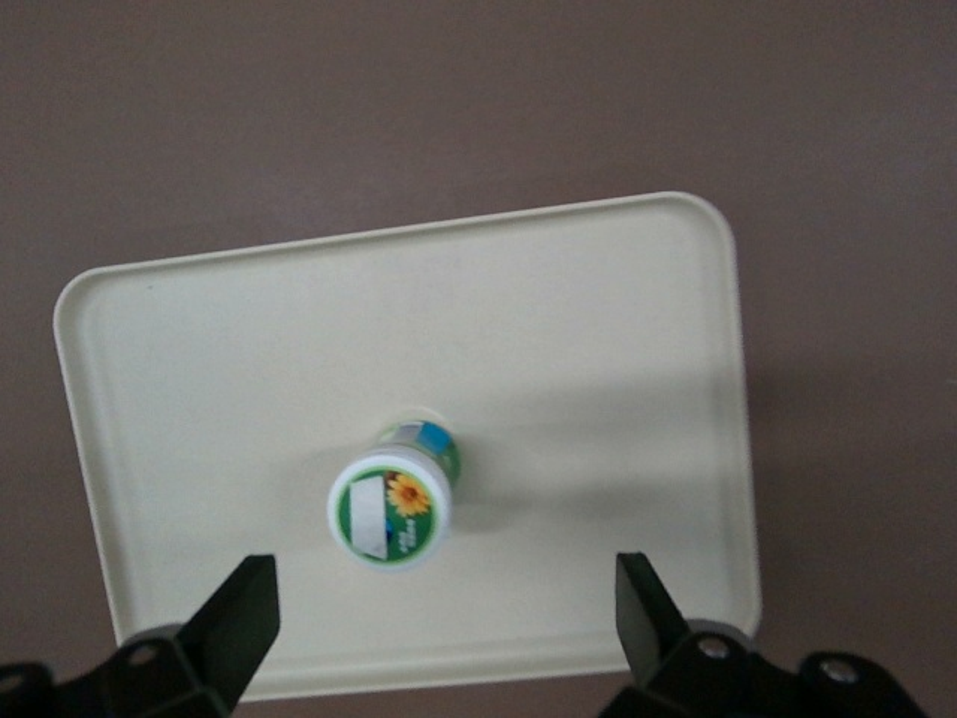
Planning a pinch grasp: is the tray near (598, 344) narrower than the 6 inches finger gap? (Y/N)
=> N
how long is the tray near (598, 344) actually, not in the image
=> 0.385 meters
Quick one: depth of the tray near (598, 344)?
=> 0.323 meters
